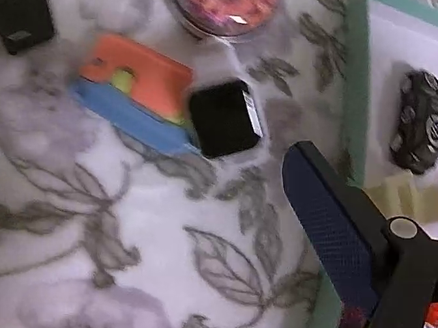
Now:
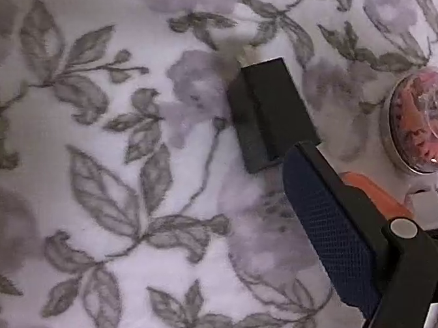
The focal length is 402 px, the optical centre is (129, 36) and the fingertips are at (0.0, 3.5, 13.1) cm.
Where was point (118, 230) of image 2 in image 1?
out of view
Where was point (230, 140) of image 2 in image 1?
out of view
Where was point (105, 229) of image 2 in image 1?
out of view
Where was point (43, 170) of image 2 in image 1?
out of view
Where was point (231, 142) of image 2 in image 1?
out of view
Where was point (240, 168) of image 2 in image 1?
[0, 52]
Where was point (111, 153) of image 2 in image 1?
out of view
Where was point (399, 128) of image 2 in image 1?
out of view
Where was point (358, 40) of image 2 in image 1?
out of view
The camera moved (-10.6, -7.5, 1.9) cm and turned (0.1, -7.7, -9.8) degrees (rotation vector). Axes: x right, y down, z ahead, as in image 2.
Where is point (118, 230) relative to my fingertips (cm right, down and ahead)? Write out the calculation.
In image 1: out of view, so can't triangulate
Estimated depth ≈ 19.4 cm
Right of the camera ≈ -0.6 cm
Down from the camera ≈ 10.2 cm
From the fingertips = (right, down, depth) - fingertips = (-0.6, 10.2, 19.4) - (0.0, 3.5, 13.1) = (-0.6, 6.7, 6.3) cm
Is that point where the fingertips would close? no
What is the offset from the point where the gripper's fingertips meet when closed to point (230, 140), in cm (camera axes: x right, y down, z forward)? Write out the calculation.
In image 1: out of view, so can't triangulate
Estimated depth ≈ 21.8 cm
Right of the camera ≈ 5.7 cm
Down from the camera ≈ 5.9 cm
From the fingertips = (right, down, depth) - fingertips = (5.7, 5.9, 21.8) - (0.0, 3.5, 13.1) = (5.7, 2.4, 8.7) cm
Is that point where the fingertips would close? no
